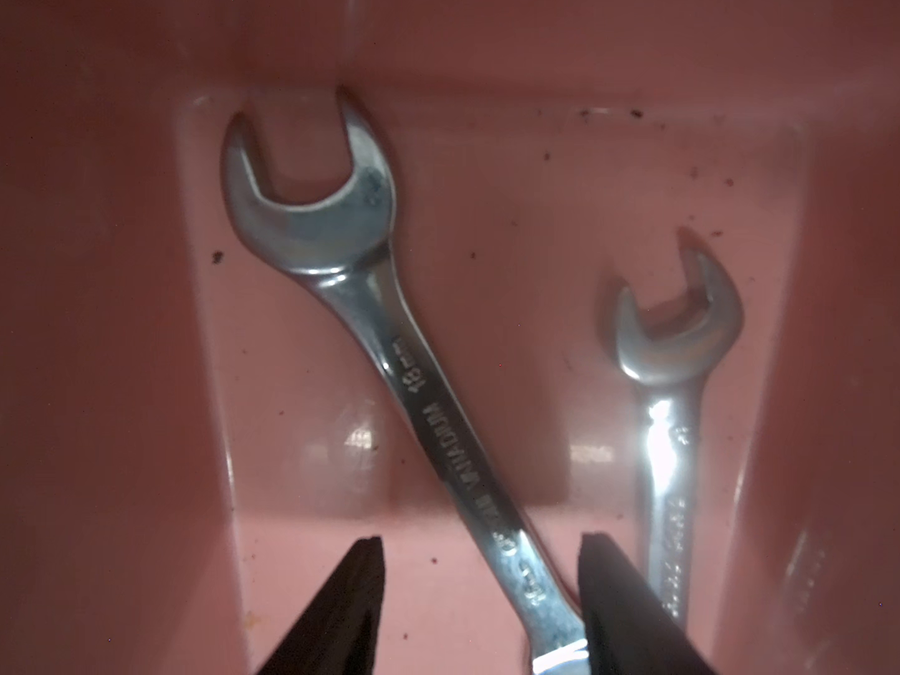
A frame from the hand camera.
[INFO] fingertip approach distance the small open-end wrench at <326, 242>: 2.6 cm
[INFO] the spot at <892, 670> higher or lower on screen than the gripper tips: lower
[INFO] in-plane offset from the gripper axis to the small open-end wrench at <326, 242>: 3.6 cm to the left, then 5.8 cm up
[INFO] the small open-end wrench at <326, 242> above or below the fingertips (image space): above
